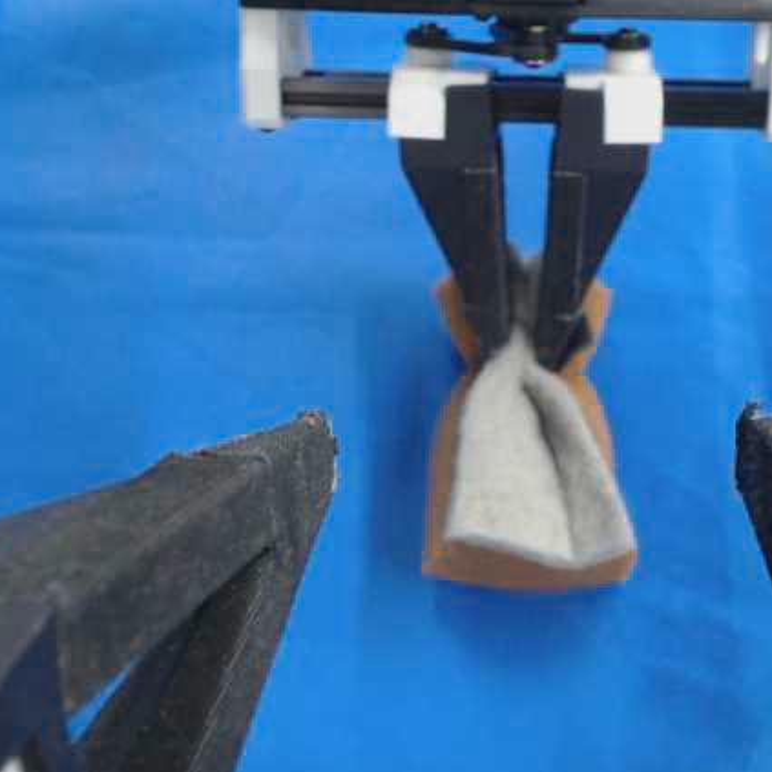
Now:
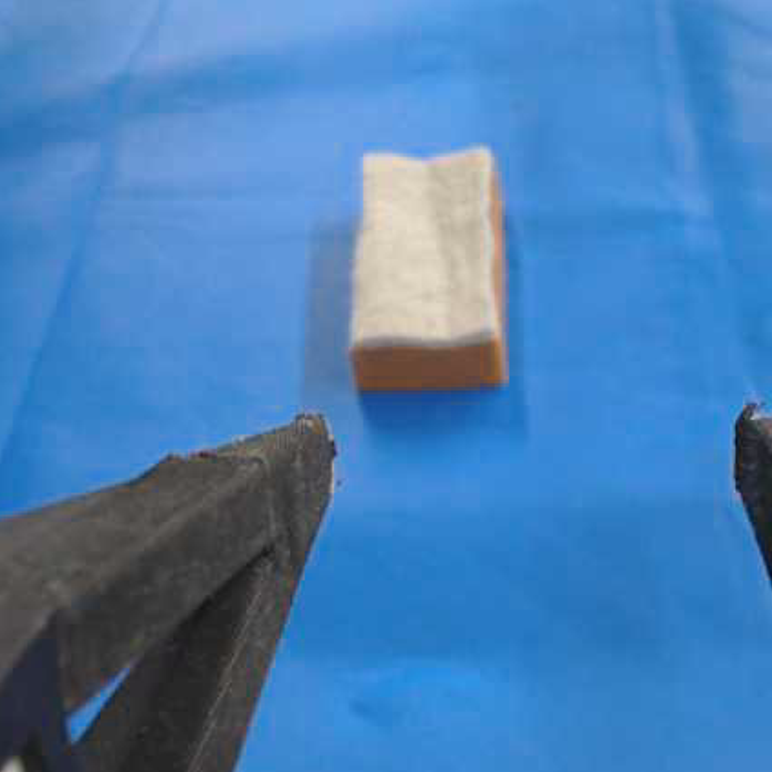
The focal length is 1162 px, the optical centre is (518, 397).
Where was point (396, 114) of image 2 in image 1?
hidden
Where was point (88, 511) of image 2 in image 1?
on the gripper
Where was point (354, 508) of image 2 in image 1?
[265, 754]
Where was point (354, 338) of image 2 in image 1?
hidden
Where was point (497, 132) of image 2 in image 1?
hidden
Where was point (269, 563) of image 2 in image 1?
on the gripper
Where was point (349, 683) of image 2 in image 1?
out of view
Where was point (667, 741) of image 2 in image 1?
out of view
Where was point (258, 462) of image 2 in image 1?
on the gripper
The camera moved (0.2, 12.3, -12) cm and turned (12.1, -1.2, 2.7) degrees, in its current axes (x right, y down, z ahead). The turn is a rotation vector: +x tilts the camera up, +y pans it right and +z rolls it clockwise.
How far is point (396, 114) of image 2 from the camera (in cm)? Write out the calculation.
In image 1: hidden, so can't triangulate
Estimated depth ≈ 55.2 cm
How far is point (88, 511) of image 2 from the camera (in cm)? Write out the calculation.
In image 1: it moves with the camera, so can't triangulate
Estimated depth ≈ 11.6 cm
